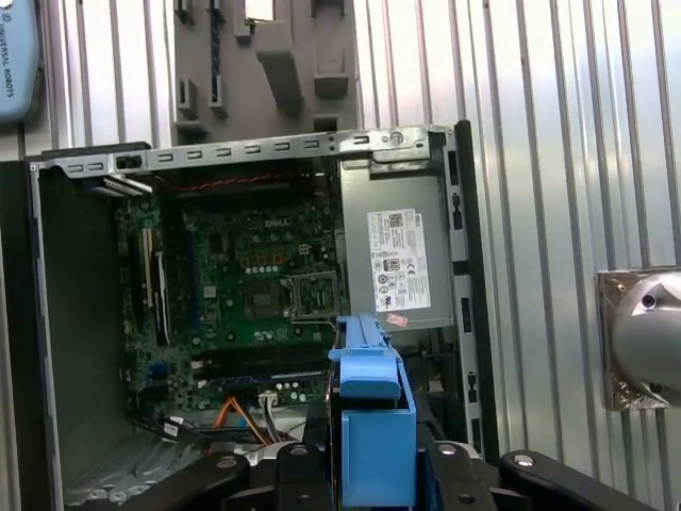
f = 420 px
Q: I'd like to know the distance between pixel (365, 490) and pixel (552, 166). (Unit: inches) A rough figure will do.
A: 19
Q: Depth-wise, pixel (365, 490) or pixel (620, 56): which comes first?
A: pixel (365, 490)
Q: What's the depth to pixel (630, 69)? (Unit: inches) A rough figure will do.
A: 20
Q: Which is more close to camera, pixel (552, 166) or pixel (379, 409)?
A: pixel (379, 409)
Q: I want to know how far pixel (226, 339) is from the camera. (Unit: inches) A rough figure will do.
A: 18
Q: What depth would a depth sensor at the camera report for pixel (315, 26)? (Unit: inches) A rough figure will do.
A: 19
